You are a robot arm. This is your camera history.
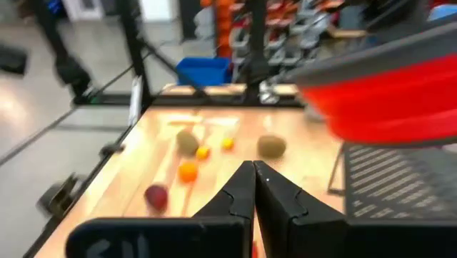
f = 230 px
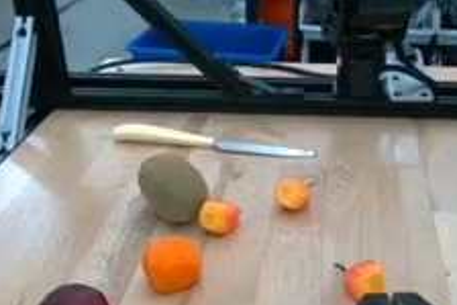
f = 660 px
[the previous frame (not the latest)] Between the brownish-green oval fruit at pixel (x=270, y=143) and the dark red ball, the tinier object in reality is the dark red ball.
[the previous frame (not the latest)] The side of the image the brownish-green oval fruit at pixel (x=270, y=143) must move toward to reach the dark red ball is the left.
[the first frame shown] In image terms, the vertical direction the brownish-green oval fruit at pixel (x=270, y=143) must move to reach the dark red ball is down.
